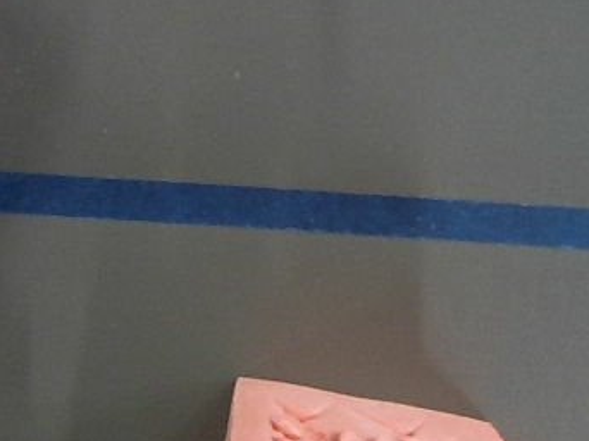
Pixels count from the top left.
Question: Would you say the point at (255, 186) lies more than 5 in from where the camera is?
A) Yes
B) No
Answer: A) Yes

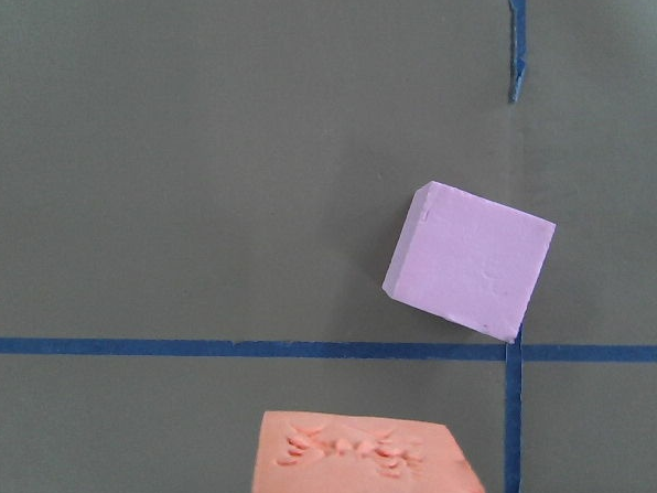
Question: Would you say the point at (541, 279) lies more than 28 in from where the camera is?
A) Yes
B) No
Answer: B) No

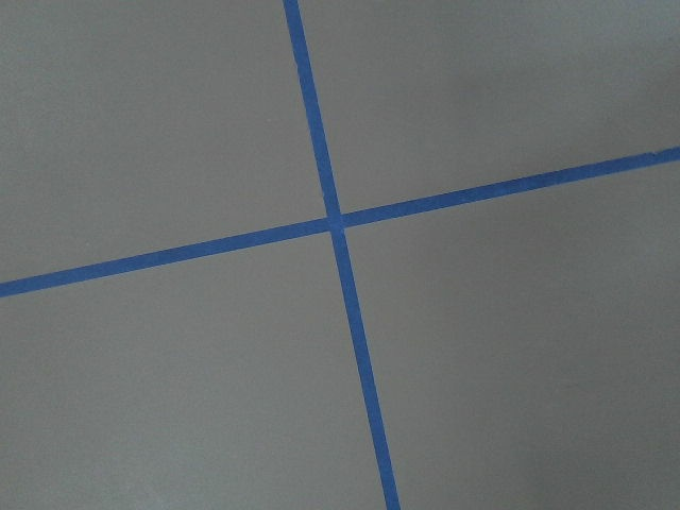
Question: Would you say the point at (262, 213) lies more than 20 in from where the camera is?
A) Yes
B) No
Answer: B) No

